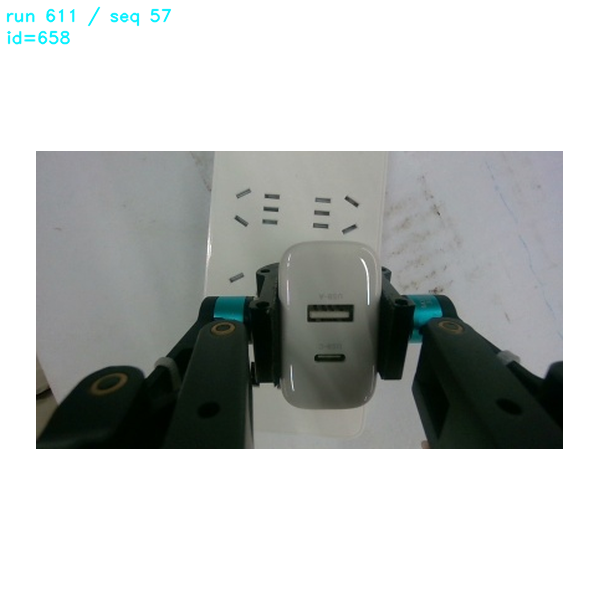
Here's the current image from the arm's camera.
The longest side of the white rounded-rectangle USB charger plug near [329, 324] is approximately 6 cm.
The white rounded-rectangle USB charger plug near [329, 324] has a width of 3 cm.
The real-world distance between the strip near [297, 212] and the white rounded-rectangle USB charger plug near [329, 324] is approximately 7 cm.
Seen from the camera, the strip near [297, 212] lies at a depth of 13 cm.
